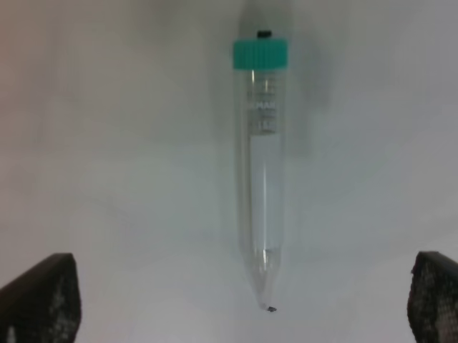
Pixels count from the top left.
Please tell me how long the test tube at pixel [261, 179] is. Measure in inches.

5.1

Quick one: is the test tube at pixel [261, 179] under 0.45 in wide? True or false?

False

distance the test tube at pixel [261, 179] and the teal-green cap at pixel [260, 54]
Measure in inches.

2.2

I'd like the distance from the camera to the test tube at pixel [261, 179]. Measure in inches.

7.7

